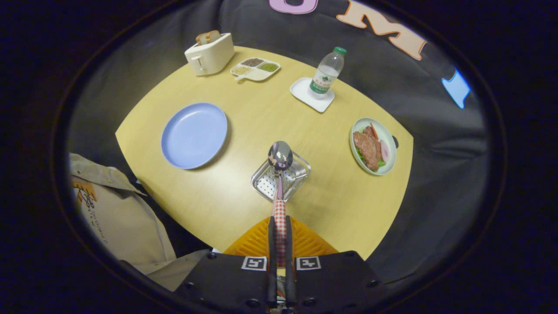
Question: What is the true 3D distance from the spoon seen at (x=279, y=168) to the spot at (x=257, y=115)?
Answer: 0.249 m

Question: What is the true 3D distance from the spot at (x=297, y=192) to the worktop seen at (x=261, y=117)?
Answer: 0.249 m

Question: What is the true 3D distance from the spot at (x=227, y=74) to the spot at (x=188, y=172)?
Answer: 0.421 m

